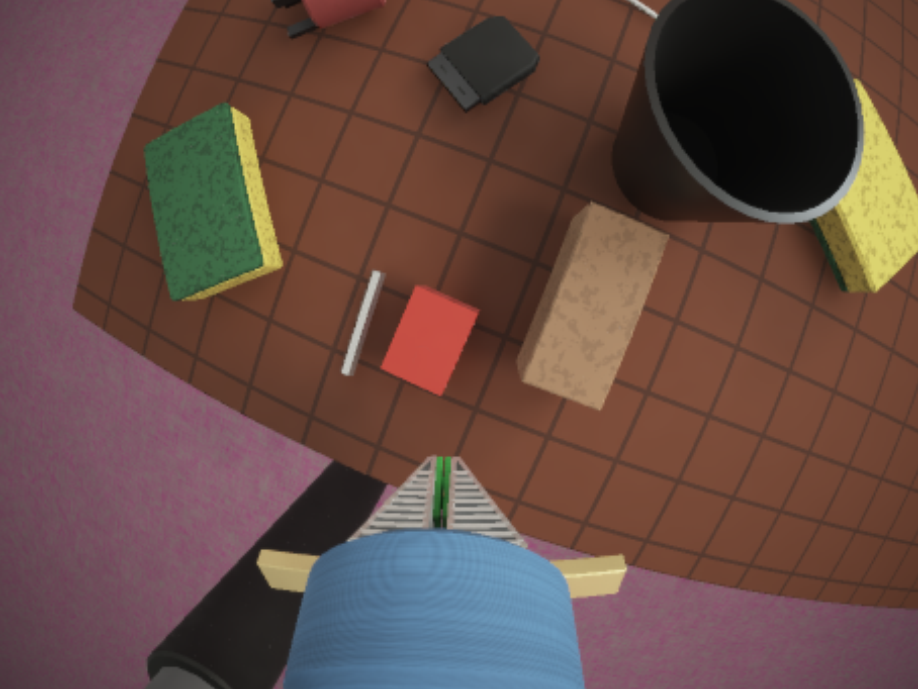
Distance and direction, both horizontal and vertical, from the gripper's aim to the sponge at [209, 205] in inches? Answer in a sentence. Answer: Relative to where the gripper currently aims, the sponge at [209, 205] lies 4.5 in left and 2.9 in up.
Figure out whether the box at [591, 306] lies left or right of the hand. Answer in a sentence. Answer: The box at [591, 306] lies to the gripper's right.
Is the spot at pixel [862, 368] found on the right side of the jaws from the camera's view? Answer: yes
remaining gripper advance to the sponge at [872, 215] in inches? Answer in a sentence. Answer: The forward distance from the fingertips along the gripper's pointing direction to the sponge at [872, 215] is 2.5 in.
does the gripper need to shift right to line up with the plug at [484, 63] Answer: yes
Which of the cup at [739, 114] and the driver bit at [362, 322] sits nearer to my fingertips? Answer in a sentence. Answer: Of the cup at [739, 114] and the driver bit at [362, 322], the manipulator's fingertips sit nearer to the driver bit.
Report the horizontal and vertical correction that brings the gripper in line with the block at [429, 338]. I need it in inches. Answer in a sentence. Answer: Pointing the fingers straight at the block at [429, 338] calls for a shift of 0.3 in left and 0.8 in up.
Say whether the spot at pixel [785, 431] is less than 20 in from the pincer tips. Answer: yes
